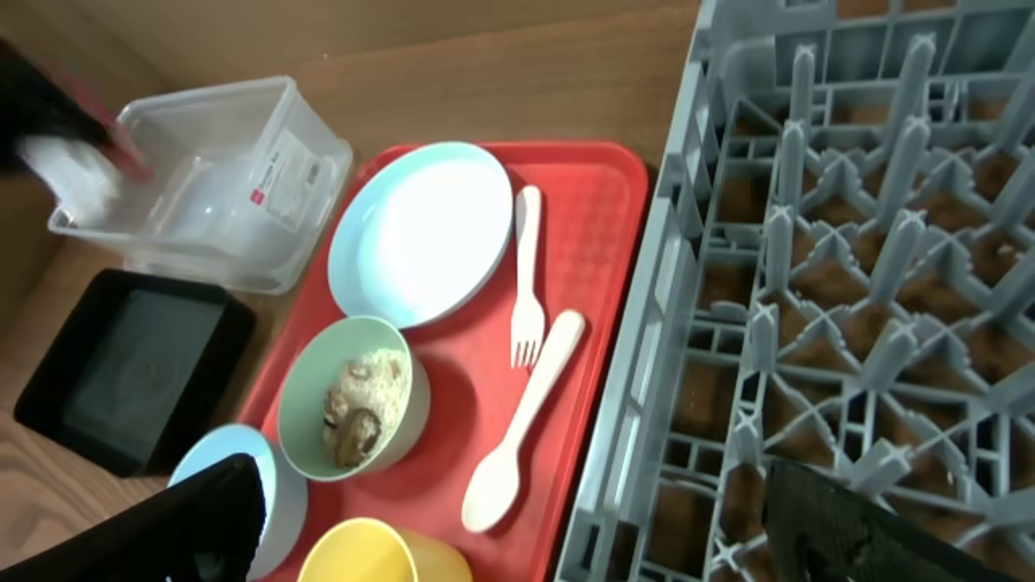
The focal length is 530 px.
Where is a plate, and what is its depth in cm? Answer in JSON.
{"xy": [422, 235], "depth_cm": 46.5}
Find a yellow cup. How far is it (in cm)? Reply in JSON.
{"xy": [367, 550], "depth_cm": 30.6}
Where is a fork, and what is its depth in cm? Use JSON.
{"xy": [529, 317], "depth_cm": 38.0}
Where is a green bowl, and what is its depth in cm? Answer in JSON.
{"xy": [353, 337], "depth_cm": 40.7}
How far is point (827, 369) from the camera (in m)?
0.288
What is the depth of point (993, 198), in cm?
29.1
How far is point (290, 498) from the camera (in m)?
0.373
